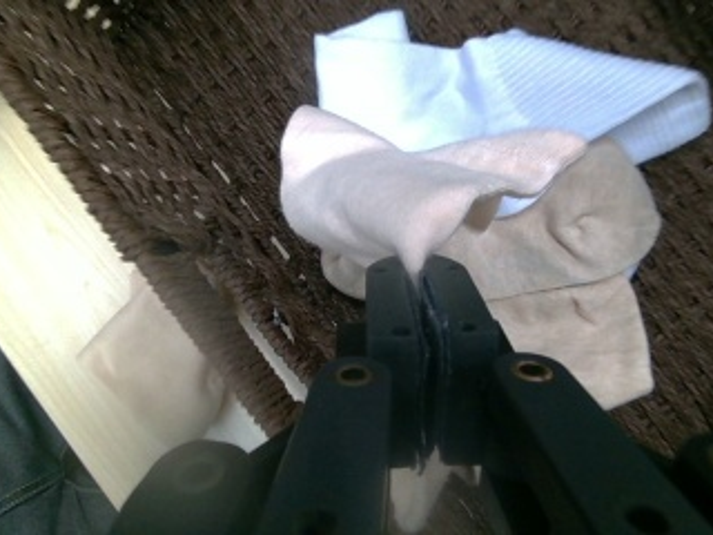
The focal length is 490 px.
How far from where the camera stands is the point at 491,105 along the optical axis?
235mm

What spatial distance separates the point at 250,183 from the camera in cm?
26.6

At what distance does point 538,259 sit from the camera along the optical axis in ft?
0.74

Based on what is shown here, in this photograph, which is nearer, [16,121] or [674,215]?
[674,215]

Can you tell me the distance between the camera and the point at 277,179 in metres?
0.26

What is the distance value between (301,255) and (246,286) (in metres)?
0.06

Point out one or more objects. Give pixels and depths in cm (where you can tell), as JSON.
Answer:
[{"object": "beige sock", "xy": [569, 255], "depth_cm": 21.9}, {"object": "peach sock", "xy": [388, 195]}, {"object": "basket floor", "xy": [152, 134], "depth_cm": 22.0}, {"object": "white ribbed sock", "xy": [522, 94], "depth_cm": 22.9}]

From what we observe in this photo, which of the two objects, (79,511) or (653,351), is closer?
(653,351)

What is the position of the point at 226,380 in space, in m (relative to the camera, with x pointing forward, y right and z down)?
(0.164, -0.044, 0.038)

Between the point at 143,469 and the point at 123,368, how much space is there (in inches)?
2.62

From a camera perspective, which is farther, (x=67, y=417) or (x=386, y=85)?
(x=67, y=417)

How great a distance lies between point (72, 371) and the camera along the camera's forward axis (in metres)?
0.29

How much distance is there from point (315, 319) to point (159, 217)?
0.10 metres

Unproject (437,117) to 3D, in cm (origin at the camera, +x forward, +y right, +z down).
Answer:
(24.5, 4.1, -7.6)

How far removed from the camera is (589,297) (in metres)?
0.22

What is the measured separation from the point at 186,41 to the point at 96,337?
0.556ft

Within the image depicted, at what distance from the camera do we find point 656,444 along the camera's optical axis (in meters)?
0.24

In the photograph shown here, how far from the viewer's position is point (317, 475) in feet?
0.17
